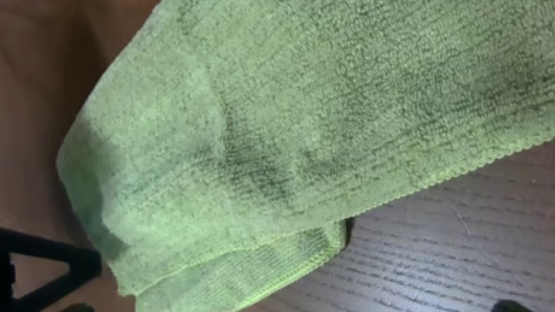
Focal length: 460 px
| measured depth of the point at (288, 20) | 19.0 cm |
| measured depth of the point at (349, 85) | 18.0 cm |
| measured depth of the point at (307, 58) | 18.9 cm |
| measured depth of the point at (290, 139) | 19.8 cm |
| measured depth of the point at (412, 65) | 16.7 cm |
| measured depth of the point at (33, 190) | 38.5 cm |
